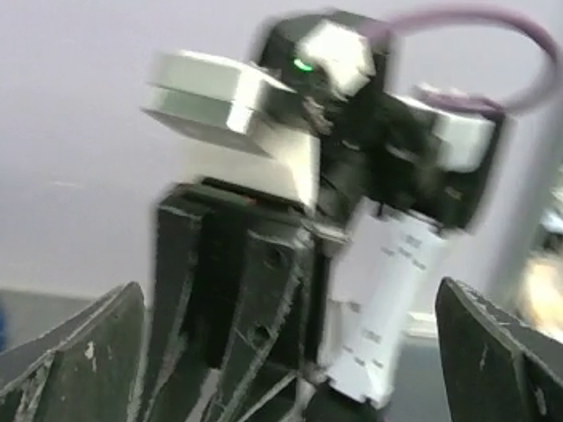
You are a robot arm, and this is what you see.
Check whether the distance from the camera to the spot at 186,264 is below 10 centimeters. no
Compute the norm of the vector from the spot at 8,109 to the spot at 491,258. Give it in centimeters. approx. 71.5 centimeters
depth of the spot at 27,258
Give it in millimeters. approx. 975 millimeters
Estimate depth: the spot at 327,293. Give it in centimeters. approx. 26.7 centimeters
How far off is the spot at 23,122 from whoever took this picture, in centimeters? approx. 85.8 centimeters
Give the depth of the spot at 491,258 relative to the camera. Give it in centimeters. approx. 92.6 centimeters
